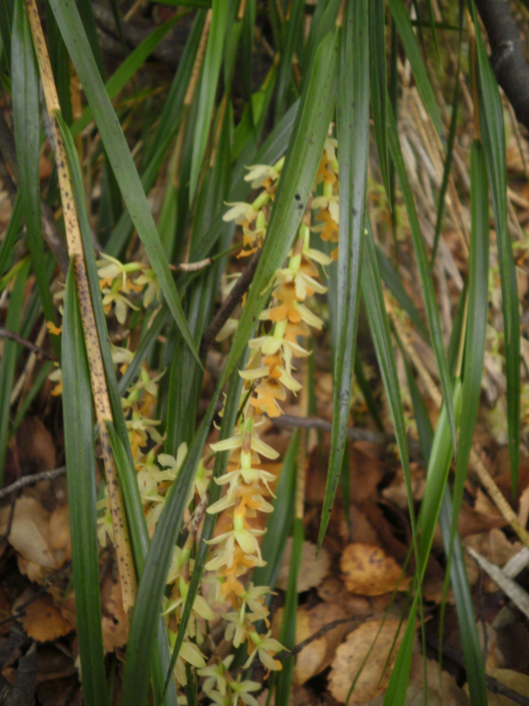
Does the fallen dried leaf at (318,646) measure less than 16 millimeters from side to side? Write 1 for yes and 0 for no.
0

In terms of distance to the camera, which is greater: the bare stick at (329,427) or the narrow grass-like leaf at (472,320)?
bare stick

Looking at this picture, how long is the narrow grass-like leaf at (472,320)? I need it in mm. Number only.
176

